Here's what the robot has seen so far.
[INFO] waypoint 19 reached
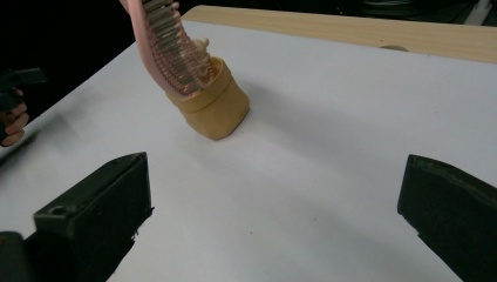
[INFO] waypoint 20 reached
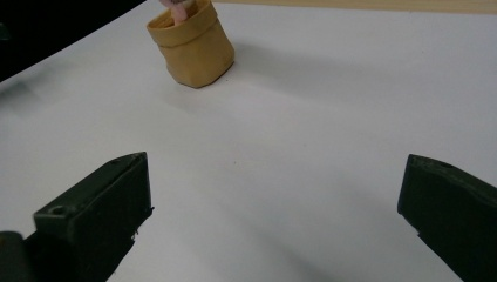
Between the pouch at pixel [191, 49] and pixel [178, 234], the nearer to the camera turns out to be pixel [178, 234].
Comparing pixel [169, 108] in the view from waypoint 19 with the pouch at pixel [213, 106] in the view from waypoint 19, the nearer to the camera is the pouch at pixel [213, 106] in the view from waypoint 19.
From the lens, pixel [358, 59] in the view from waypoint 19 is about 33.4 cm away.
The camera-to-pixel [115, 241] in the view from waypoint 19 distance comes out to 6.9 cm.
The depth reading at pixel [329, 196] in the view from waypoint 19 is 23.8 cm.
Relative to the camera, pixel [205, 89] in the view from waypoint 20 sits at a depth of 30.3 cm.
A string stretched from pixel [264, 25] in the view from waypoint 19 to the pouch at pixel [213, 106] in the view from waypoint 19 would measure 30.0 cm.
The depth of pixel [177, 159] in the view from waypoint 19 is 33.1 cm.
